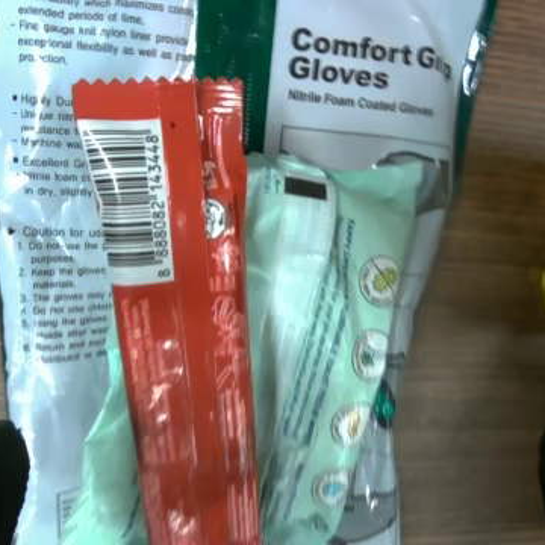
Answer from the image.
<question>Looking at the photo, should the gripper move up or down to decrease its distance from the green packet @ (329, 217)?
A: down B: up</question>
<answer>B</answer>
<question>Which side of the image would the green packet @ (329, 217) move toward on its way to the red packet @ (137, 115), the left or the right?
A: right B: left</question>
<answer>B</answer>
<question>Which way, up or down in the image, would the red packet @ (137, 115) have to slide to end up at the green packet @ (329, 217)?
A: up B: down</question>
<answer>B</answer>
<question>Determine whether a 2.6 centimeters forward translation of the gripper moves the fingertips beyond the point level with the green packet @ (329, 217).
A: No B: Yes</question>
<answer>A</answer>
